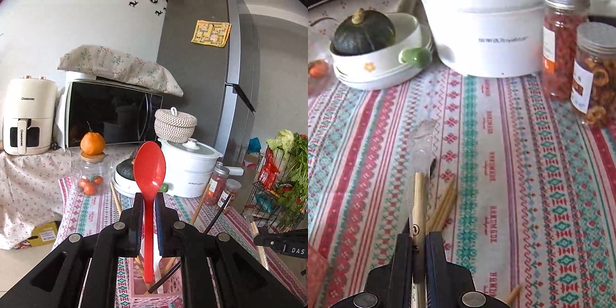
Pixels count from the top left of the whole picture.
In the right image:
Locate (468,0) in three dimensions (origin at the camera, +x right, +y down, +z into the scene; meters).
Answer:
(0.014, -0.194, 0.337)

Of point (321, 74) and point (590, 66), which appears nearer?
point (590, 66)

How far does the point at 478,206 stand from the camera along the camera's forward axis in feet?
0.98

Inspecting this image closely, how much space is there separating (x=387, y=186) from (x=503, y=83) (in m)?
0.23

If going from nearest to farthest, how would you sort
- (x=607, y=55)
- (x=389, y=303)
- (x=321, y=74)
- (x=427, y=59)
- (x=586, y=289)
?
(x=389, y=303)
(x=586, y=289)
(x=607, y=55)
(x=427, y=59)
(x=321, y=74)

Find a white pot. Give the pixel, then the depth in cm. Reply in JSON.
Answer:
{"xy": [492, 12], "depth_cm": 34.3}

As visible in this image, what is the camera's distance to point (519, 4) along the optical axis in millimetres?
333

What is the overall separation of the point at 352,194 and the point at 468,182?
0.14 metres

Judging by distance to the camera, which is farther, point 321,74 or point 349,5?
point 349,5

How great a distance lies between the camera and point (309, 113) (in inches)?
17.18

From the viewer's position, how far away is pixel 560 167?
32.0 cm

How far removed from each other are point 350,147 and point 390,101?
100 millimetres

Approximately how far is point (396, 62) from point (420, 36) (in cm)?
6.3

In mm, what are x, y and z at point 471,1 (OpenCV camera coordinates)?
(17, -193, 337)

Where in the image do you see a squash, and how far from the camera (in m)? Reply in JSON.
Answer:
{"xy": [364, 31], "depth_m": 0.405}

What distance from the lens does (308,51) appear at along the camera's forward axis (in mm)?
456

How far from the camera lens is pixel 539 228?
0.27 m

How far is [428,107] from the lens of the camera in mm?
412

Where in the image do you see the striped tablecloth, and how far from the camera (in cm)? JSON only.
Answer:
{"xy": [537, 172], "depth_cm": 31.9}

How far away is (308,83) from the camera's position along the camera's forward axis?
49.8cm
